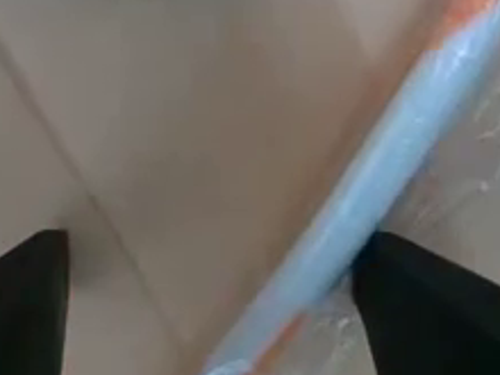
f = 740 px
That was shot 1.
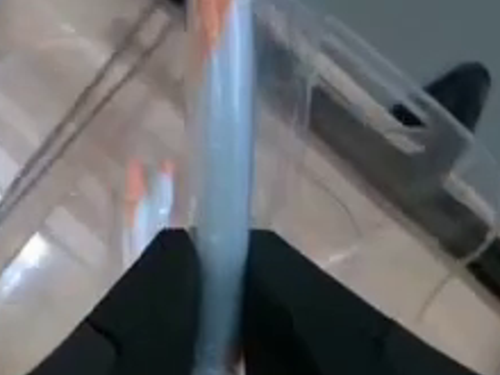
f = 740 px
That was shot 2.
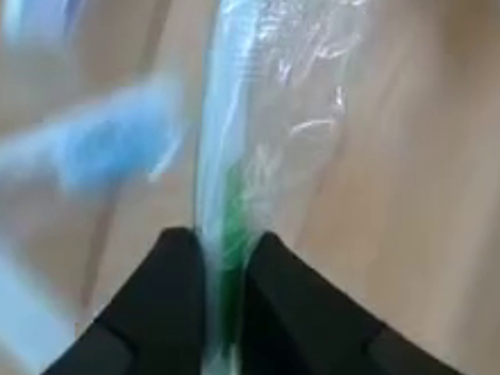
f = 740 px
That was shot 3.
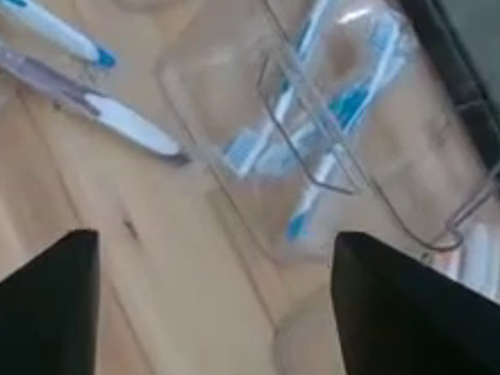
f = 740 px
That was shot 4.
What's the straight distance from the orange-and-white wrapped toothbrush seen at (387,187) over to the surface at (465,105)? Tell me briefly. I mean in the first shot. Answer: I get 1.4 centimeters.
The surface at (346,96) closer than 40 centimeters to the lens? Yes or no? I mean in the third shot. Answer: Yes.
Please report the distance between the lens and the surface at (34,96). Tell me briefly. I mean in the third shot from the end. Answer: The camera is 38.6 centimeters from the surface at (34,96).
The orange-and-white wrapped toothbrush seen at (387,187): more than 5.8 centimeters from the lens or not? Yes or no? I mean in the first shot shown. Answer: Yes.
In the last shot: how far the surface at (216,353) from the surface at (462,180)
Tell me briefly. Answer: It comes to 25.2 centimeters.
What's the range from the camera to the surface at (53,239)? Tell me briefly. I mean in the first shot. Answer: I'd estimate 9.5 centimeters.
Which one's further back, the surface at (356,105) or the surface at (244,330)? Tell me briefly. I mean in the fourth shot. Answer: My answer is the surface at (356,105).
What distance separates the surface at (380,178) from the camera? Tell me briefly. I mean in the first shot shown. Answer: That's 9.6 centimeters.
